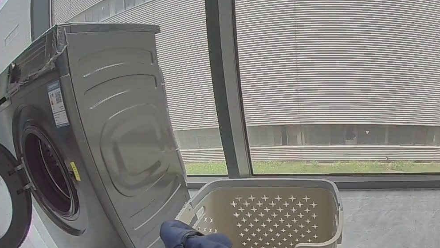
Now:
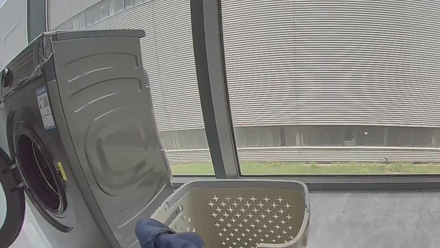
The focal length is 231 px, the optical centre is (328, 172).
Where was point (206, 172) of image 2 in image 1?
[217, 172]
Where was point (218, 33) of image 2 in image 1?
[232, 30]
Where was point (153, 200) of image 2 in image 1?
[169, 201]
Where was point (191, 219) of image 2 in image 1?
[213, 220]
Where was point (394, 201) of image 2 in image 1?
[407, 199]
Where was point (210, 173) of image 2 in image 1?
[223, 172]
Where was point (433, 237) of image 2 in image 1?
out of view
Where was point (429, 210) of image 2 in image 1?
out of view
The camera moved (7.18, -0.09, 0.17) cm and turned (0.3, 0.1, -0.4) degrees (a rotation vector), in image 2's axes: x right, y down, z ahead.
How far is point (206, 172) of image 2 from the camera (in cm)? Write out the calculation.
Match in image 1: (217, 172)
Lens distortion: too large to triangulate
Depth by eye ≈ 127.9 cm
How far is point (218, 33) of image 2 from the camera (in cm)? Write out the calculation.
Match in image 1: (232, 30)
Lens distortion: too large to triangulate
Depth by eye ≈ 91.7 cm
